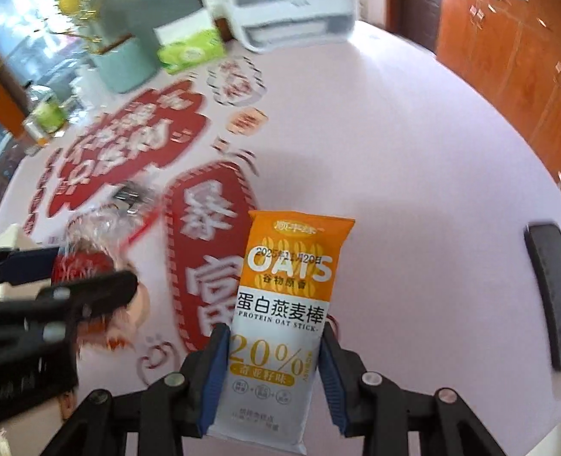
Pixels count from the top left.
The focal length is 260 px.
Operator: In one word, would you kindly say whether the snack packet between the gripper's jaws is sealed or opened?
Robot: Sealed
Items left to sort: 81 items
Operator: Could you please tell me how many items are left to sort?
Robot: 81 items
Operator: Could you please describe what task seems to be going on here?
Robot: A gripper seems to be picking up or moving a packaged snack over a table.
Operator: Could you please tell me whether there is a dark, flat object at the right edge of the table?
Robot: Yes, there is.
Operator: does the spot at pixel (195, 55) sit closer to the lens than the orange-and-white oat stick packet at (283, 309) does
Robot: Nope.
